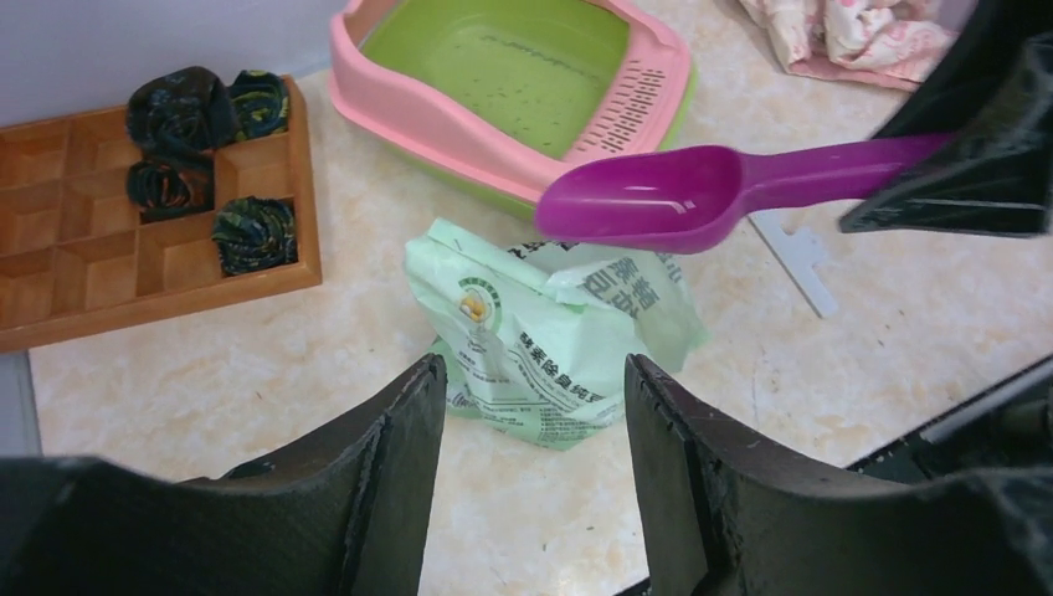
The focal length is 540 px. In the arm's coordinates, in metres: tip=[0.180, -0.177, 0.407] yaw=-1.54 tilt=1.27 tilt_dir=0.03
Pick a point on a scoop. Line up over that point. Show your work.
Scoop: at (652, 201)
Where the gripper would land: (540, 481)
Error right in the picture ~ 0.066 m
Error up in the picture ~ 0.133 m
Picture right, in the arm's axes = (cos(yaw), sin(yaw)) = (cos(-1.54), sin(-1.54)) = (0.031, -1.000)
Picture up, in the arm's axes = (-sin(yaw), cos(yaw)) = (1.000, 0.031)
Move = error right * picture right + error up * picture up = 0.066 * (0.031, -1.000) + 0.133 * (1.000, 0.031) = (0.135, -0.062) m
Goal = tip + move = (0.180, -0.177) + (0.135, -0.062) = (0.315, -0.239) m
Distance to move = sqrt(0.135**2 + (-0.062)**2) = 0.149 m
Lined up already (within 0.02 m)? 0.149 >= 0.02, so no
